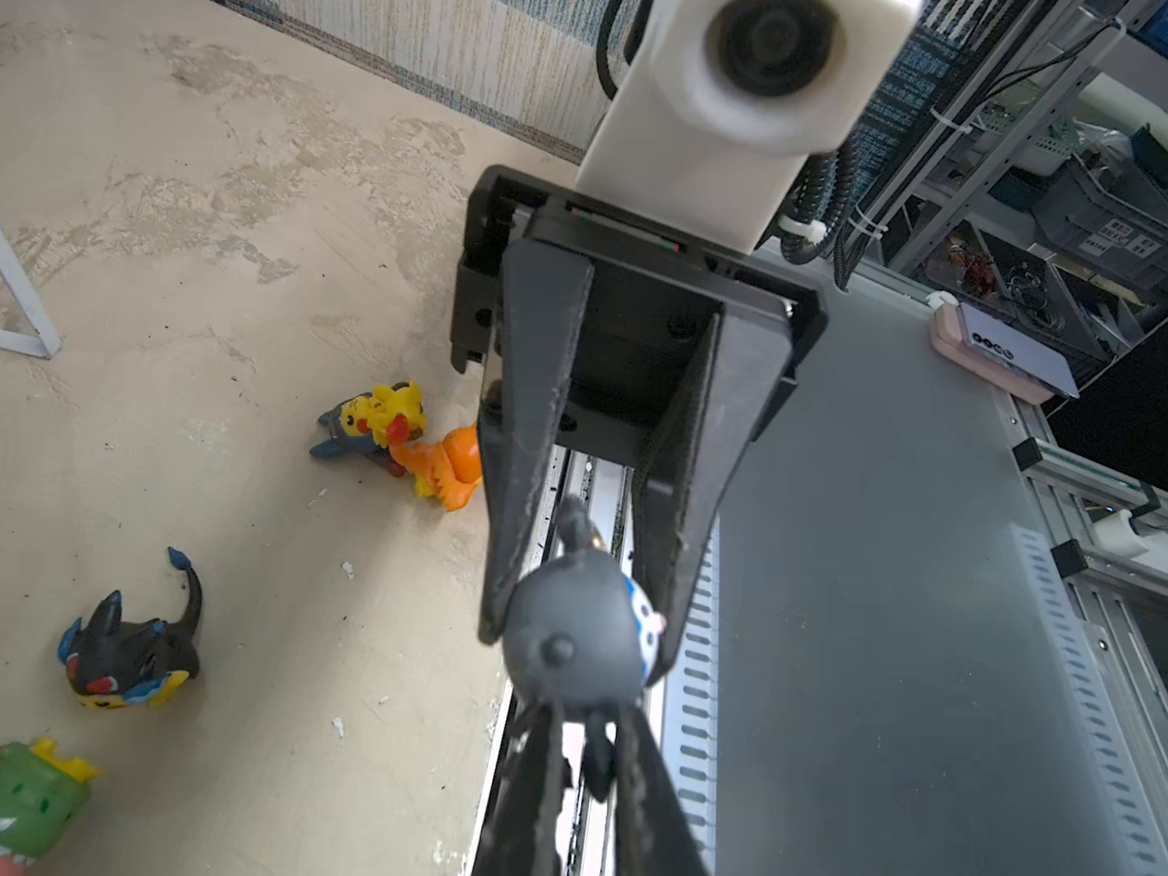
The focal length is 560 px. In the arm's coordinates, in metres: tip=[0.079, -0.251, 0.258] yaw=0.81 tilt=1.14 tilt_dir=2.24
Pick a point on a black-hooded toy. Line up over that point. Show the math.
Black-hooded toy: pixel (129, 656)
Spot straight below the gripper: (590, 742)
Error right in the picture ≈ -0.145 m
Error up in the picture ≈ 0.055 m
Picture right, in the arm's axes = (cos(yaw), sin(yaw)) = (cos(0.81), sin(0.81)) = (0.689, 0.724)
Picture up, in the arm's axes = (-sin(yaw), cos(yaw)) = (-0.724, 0.689)
Move = error right · picture right + error up · picture up = -0.145 · (0.689, 0.724) + 0.055 · (-0.724, 0.689) = (-0.140, -0.067) m
Target = tip + move = (0.079, -0.251) + (-0.140, -0.067) = (-0.061, -0.318) m
Distance to move = √((-0.140)² + (-0.067)²) = 0.155 m
Lined up to begin with (within 0.02 m)? 0.155 ≥ 0.02, so no
